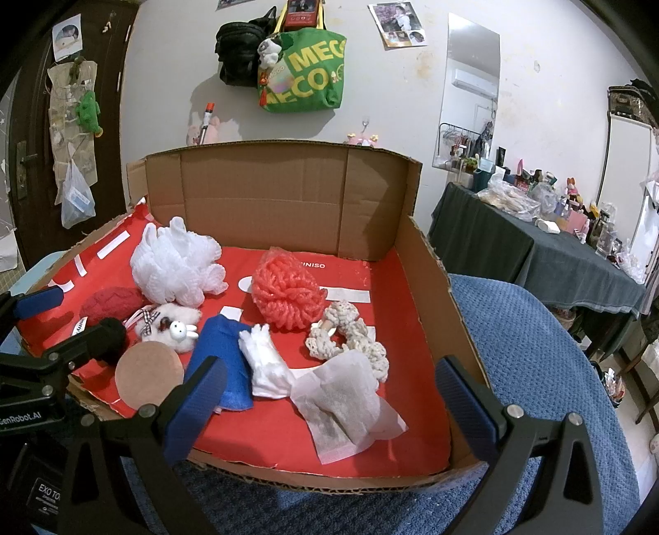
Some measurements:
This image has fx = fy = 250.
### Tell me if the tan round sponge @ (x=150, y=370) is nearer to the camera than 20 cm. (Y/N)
Y.

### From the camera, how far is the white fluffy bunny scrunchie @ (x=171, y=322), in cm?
17.5 cm.

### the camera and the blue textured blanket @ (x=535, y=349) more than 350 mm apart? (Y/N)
N.

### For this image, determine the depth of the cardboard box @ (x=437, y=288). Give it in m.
0.162 m.

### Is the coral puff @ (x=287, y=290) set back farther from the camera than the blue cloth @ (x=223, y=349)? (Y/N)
Y.

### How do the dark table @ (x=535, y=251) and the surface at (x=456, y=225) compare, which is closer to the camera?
The dark table @ (x=535, y=251).

